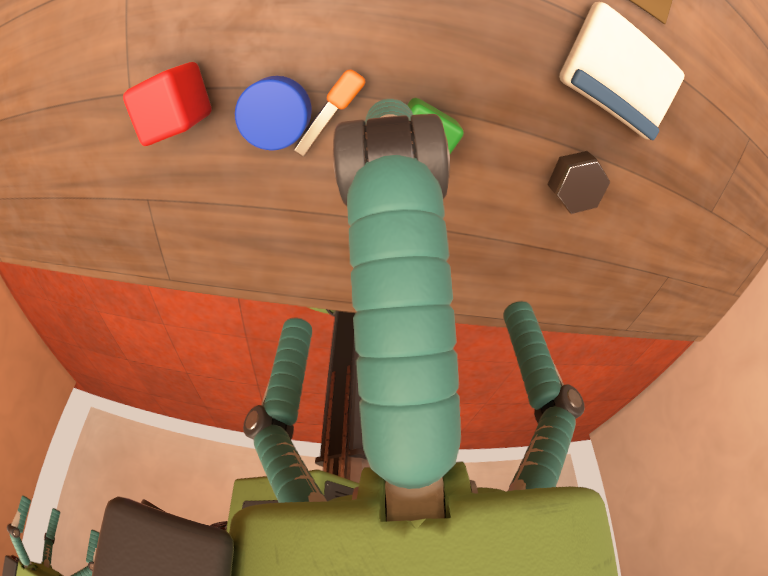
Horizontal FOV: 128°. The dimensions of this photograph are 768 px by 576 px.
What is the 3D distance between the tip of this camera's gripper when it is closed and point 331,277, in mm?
327

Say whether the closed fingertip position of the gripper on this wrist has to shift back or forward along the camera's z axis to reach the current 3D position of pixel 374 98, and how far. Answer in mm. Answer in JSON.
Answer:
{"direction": "forward", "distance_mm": 160}

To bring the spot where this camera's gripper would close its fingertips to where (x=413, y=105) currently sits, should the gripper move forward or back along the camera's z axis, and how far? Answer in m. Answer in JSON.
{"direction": "forward", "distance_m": 0.137}

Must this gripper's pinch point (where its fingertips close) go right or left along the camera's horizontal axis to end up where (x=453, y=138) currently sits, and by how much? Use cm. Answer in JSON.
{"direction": "right", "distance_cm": 5.5}

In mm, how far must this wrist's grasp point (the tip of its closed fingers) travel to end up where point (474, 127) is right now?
250

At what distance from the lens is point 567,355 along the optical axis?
78.56 inches

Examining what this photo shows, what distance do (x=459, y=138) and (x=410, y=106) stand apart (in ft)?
0.173

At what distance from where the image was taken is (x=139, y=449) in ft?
9.112

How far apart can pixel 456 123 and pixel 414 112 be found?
0.044 meters

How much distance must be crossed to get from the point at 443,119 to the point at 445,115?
0.066 ft

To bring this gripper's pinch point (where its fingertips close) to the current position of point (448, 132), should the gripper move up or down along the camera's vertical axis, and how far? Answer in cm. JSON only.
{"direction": "up", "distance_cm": 13.0}

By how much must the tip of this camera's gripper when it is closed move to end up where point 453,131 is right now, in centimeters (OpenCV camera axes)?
(5.4, -13.1, 14.7)

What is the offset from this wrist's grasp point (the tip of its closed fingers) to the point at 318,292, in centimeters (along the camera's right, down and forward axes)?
(-9.8, 1.4, 33.7)

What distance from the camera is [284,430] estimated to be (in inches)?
4.62

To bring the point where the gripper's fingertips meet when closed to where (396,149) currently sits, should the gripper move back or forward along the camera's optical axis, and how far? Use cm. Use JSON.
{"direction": "back", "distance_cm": 8.8}

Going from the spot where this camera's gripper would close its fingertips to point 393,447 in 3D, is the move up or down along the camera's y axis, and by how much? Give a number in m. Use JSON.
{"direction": "down", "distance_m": 0.027}

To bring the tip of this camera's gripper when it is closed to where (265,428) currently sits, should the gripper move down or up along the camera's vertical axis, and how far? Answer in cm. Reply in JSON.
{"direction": "down", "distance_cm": 5.9}

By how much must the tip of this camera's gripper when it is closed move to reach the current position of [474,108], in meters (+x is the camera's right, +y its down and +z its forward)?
(0.081, -0.168, 0.165)

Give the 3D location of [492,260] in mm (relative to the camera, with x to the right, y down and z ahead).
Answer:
(141, -36, 431)

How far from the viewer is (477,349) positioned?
190.9cm
